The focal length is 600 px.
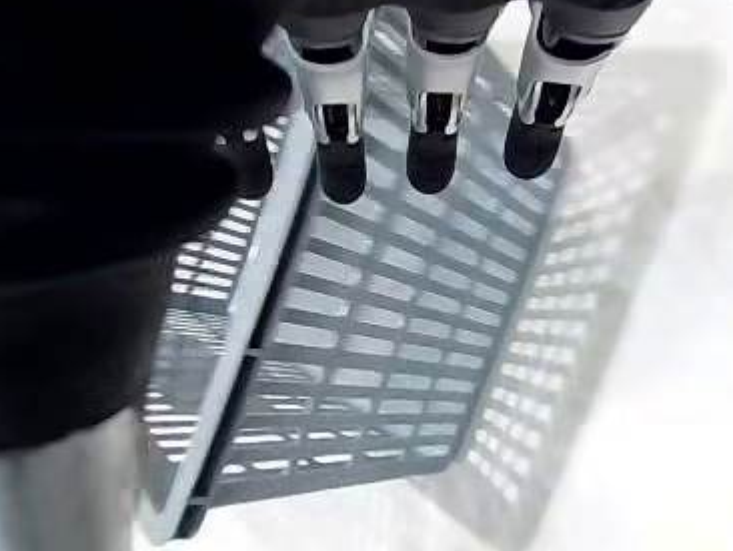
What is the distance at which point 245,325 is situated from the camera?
7.96 inches

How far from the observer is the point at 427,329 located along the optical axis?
0.27 meters

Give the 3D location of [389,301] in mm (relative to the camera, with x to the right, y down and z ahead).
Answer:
(9, 11, 248)

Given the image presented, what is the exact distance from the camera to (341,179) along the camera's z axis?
0.618 ft

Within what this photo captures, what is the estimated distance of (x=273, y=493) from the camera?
0.24 m

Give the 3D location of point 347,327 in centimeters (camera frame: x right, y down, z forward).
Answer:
(-0.8, 2.1, 23.6)

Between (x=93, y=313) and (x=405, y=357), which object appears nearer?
(x=93, y=313)

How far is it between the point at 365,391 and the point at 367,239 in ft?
0.22

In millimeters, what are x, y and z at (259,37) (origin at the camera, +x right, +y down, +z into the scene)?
(-12, -26, 67)

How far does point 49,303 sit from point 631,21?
0.367ft

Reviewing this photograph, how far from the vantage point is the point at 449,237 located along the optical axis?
26.0cm

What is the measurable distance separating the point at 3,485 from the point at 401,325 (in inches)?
7.96

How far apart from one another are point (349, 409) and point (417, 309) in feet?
0.17

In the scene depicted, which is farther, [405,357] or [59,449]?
[405,357]

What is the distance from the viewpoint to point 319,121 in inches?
6.46

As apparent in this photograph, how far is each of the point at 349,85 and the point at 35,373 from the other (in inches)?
4.37

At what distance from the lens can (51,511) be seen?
2.67 inches

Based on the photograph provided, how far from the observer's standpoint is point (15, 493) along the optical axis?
0.208ft

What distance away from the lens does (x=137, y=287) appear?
61mm

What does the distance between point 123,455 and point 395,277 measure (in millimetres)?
179
